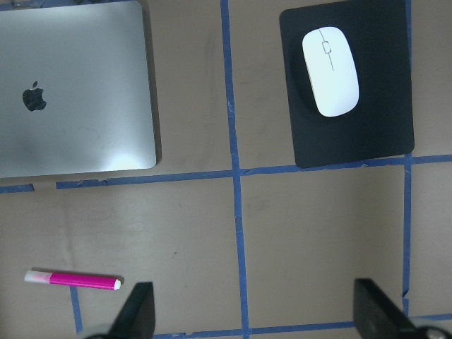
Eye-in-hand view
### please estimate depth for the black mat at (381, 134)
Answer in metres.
It's roughly 0.445 m from the lens.

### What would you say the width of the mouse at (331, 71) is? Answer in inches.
I'd put it at 2.3 in.

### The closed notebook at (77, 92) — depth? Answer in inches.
16.9 in.

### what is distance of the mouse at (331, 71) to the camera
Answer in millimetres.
Roughly 408 mm.

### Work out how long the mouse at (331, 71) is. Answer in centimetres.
Maybe 11.2 cm.

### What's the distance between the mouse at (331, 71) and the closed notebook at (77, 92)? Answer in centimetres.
Roughly 32.9 cm.

